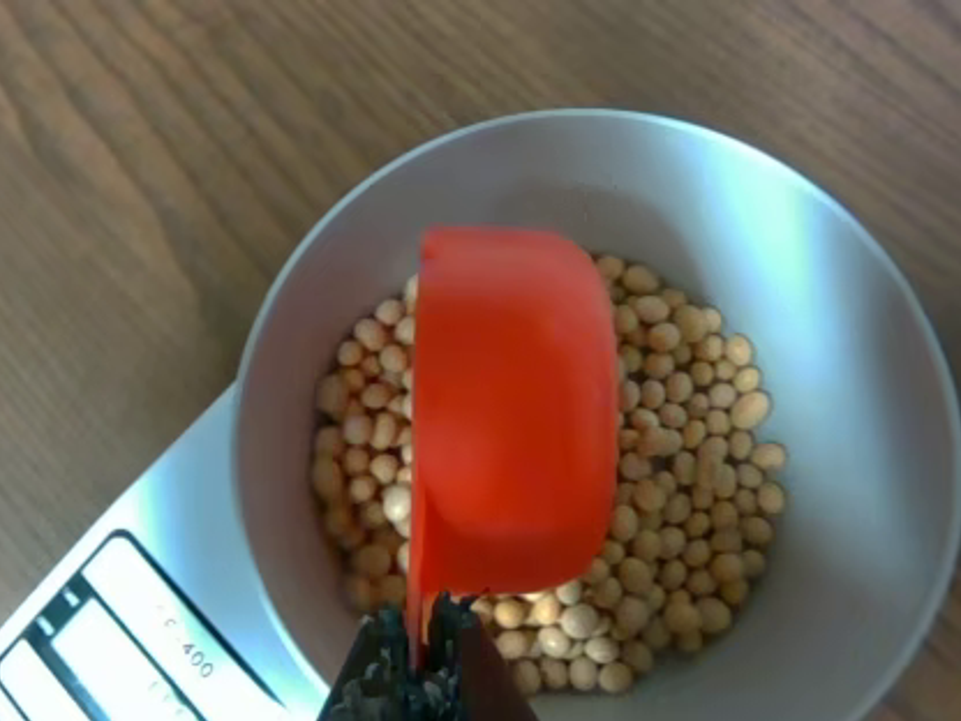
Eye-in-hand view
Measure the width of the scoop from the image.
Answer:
1.2 inches.
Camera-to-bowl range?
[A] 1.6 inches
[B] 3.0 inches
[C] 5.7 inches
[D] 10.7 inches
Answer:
C
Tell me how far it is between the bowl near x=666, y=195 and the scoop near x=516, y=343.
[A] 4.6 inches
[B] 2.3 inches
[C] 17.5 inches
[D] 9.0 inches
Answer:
B
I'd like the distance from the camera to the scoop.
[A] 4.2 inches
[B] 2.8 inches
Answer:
A
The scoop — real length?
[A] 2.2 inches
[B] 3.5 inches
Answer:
A
